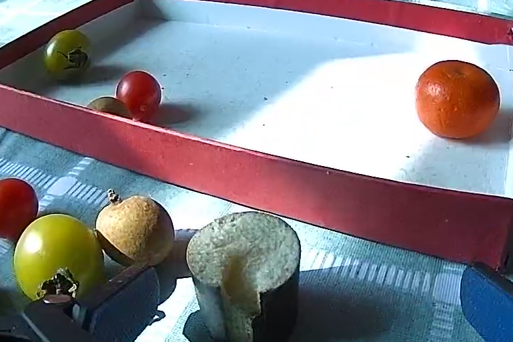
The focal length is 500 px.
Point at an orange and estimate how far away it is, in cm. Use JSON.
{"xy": [457, 99], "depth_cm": 23.4}
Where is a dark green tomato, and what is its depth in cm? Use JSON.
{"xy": [67, 53], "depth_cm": 29.2}
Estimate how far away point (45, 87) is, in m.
0.300
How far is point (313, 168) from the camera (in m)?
0.178
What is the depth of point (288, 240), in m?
0.149
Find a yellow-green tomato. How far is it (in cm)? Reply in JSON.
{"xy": [57, 255], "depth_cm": 14.9}
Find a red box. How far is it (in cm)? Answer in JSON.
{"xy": [289, 172], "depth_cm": 18.3}
